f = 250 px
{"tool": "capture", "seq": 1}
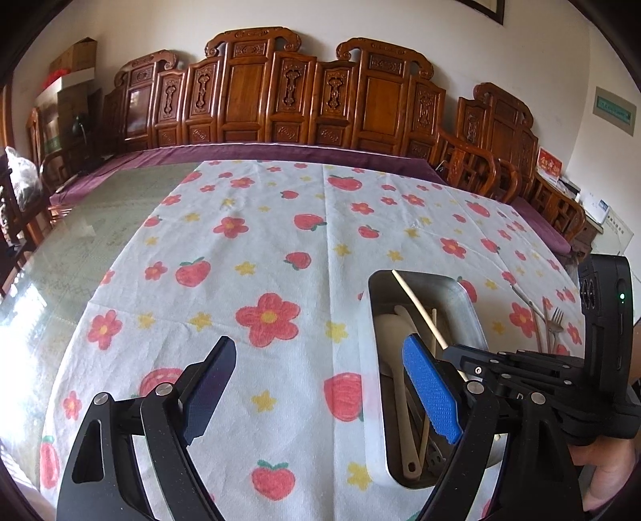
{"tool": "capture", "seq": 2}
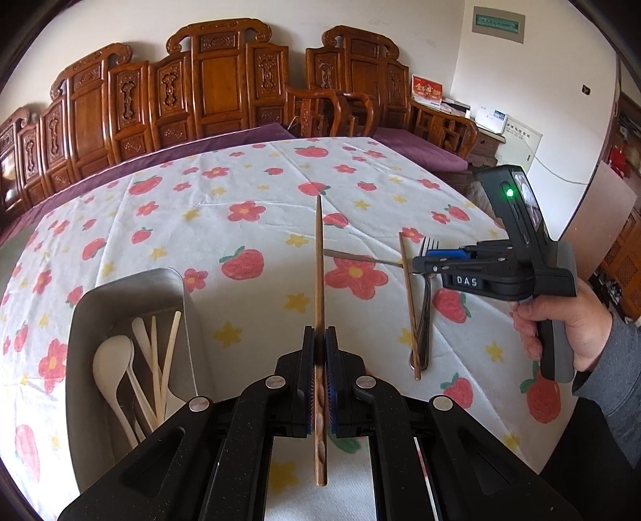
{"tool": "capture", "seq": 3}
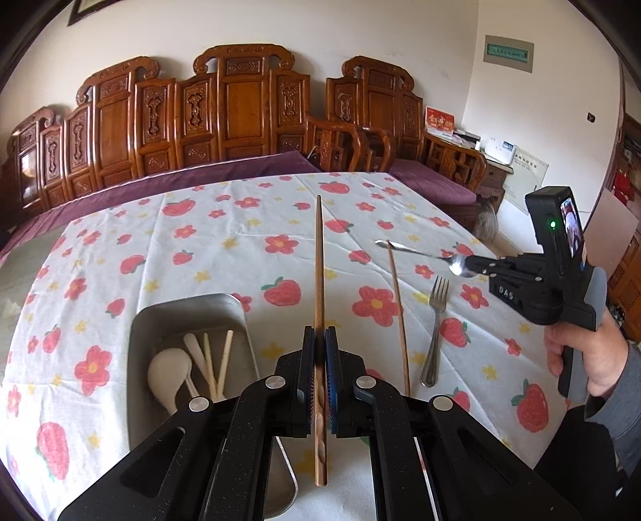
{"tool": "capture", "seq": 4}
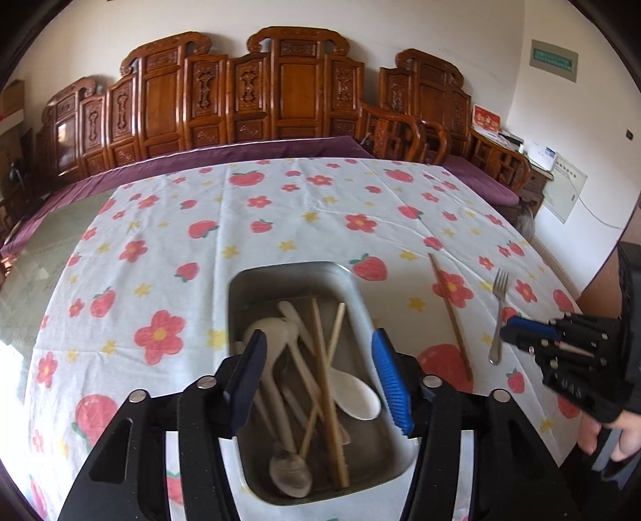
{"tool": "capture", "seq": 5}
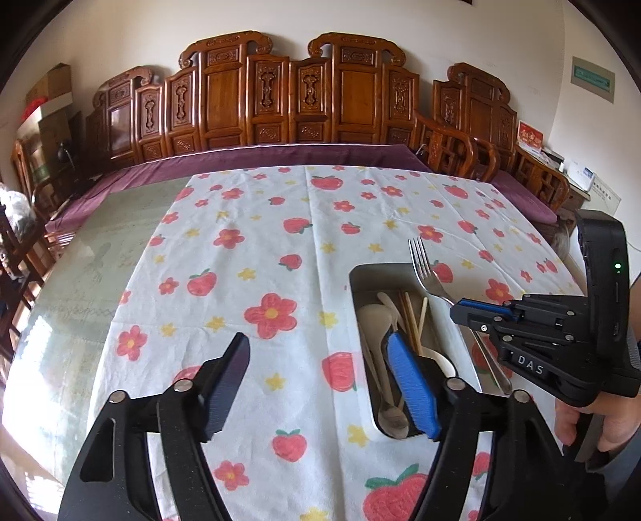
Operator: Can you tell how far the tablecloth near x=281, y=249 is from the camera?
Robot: Roughly 403 mm
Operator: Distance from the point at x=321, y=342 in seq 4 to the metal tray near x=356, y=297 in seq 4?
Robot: Roughly 55 mm
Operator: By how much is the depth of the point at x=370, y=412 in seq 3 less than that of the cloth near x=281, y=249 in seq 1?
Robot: 277 mm
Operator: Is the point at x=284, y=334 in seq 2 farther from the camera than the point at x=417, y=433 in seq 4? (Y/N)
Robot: Y
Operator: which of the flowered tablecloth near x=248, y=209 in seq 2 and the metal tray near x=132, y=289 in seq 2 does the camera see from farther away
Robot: The flowered tablecloth
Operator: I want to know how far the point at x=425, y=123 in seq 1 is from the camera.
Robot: Roughly 1052 mm
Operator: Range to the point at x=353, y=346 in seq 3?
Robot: Roughly 270 mm
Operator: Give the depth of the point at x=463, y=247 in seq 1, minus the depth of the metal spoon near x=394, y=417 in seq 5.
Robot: 185 mm
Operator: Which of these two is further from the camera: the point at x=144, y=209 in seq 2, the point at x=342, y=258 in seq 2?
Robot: The point at x=144, y=209 in seq 2
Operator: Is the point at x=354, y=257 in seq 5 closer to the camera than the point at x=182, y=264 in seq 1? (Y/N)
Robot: N
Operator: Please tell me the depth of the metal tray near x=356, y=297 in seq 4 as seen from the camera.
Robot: Roughly 235 mm
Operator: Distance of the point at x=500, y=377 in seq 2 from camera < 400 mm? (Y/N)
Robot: Y
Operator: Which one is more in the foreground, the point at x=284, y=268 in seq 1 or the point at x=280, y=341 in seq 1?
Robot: The point at x=280, y=341 in seq 1
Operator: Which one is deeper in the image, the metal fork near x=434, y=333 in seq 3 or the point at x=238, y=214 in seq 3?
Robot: The point at x=238, y=214 in seq 3
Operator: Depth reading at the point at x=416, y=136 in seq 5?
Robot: Roughly 1121 mm
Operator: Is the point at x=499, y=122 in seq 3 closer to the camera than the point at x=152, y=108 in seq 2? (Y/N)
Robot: N
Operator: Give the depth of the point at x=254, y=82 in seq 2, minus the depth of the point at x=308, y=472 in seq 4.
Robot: 752 mm
